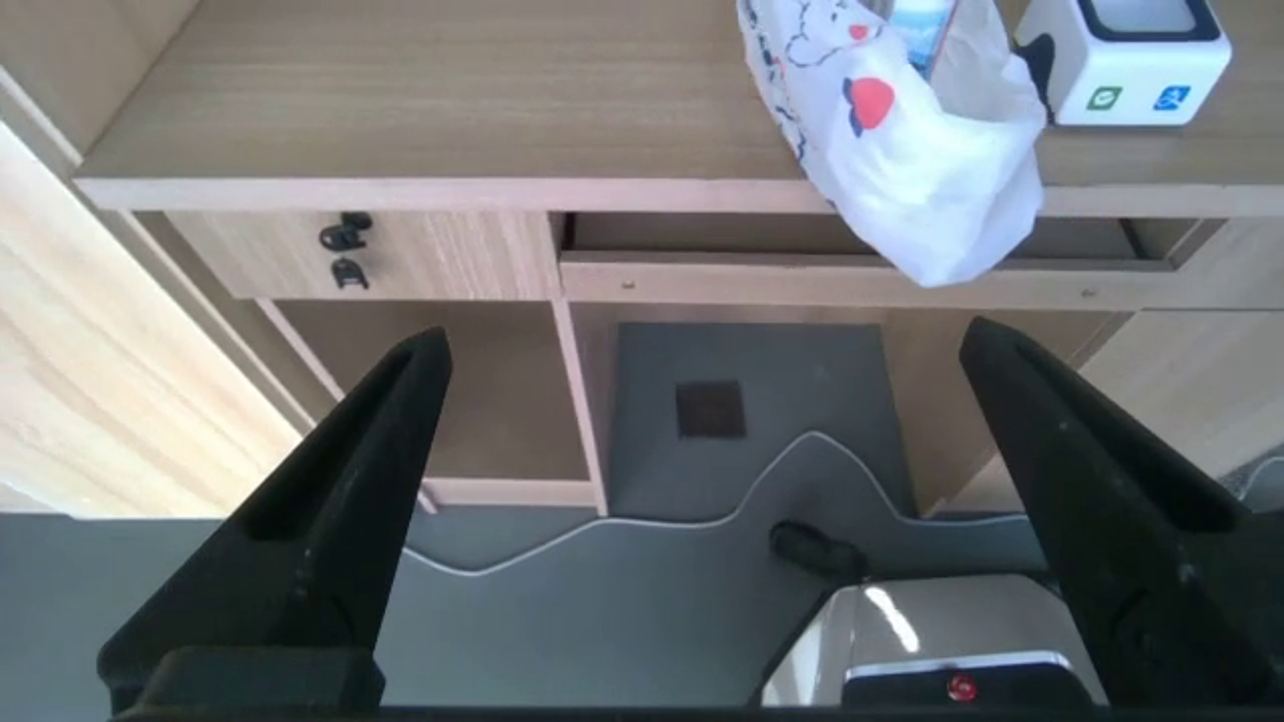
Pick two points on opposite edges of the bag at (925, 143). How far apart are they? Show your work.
Real span ≈ 14.5 cm
Endpoints: (789, 143), (1034, 143)
Span in the image = 1034 - 789 = 245 px
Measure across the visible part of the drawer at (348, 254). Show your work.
Real span ≈ 28.5 cm
Endpoints: (199, 254), (554, 256)
Span in the image = sqrt((554 - 199)^2 + (256 - 254)^2) = 355 px
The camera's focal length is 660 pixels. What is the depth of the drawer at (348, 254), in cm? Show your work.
Depth = focal length * real span / span in the image = 660 * 28.5 / 355 = 53.0 cm
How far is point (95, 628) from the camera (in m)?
0.97
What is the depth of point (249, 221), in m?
0.49
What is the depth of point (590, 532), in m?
1.03
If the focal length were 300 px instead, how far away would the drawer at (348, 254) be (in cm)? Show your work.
Depth = focal length * real span / span in the image = 300 * 28.5 / 355 = 24.1 cm
